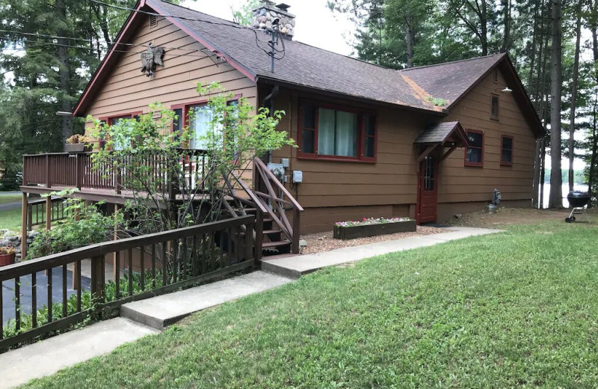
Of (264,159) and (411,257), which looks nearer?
(411,257)

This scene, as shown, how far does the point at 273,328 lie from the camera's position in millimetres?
3977

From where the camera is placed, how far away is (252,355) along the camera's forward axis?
138 inches

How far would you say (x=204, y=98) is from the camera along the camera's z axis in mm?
9891

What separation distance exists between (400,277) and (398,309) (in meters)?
1.10

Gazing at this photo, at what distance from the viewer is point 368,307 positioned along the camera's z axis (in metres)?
4.24

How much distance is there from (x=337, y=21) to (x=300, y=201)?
86.9 ft

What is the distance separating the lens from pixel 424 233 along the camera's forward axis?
998 cm

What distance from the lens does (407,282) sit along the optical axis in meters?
4.86

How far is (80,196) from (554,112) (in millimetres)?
16742

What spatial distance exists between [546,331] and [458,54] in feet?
80.5

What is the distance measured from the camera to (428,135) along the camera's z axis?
458 inches

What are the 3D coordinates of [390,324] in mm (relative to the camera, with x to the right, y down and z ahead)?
(789, 1118, 3775)

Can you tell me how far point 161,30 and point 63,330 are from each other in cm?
861

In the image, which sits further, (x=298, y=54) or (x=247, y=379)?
(x=298, y=54)

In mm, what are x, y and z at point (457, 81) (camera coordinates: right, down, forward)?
(5032, -3587, 13875)

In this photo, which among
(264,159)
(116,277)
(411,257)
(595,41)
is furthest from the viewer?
(595,41)

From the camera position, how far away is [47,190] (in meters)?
10.9

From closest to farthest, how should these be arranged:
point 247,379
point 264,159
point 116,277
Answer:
point 247,379 < point 116,277 < point 264,159

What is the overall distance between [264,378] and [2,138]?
20345 millimetres

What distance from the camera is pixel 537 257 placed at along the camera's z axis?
5676 millimetres

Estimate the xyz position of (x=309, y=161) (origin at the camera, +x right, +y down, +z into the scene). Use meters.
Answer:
(0.23, -0.71, 9.39)

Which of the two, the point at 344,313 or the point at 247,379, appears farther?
the point at 344,313
